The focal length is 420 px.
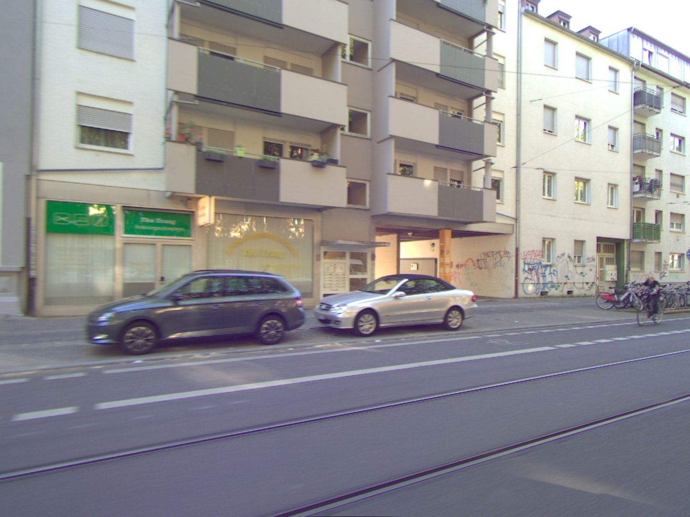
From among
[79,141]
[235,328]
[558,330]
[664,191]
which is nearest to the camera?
[235,328]

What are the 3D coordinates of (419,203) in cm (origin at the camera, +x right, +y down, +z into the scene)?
(295, -209, 1665)

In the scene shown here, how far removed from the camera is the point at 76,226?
12393mm

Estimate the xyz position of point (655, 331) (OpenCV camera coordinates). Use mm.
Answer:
(7753, 1765, 10414)

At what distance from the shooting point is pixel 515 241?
21.5m

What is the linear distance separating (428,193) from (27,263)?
523 inches

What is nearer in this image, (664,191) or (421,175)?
(421,175)

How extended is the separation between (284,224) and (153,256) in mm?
4549

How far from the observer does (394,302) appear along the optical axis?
10365mm

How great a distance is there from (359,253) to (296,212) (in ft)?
11.5

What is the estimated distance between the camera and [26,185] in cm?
1176

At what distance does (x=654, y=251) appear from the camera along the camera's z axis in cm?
2902

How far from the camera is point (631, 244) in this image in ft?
89.4

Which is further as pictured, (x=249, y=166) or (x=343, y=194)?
(x=343, y=194)

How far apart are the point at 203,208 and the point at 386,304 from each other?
6343mm

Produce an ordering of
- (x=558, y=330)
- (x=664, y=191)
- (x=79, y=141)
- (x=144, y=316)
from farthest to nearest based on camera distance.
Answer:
(x=664, y=191) → (x=79, y=141) → (x=558, y=330) → (x=144, y=316)

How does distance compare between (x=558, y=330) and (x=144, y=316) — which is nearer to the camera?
(x=144, y=316)

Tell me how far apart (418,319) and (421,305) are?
0.36 meters

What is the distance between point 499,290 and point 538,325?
32.0 ft

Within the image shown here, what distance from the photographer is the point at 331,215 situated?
1642 centimetres

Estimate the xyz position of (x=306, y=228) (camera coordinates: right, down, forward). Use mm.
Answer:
(-1439, -1092, 16023)

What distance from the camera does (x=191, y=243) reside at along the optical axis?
13.9m

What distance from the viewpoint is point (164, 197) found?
13.5 m
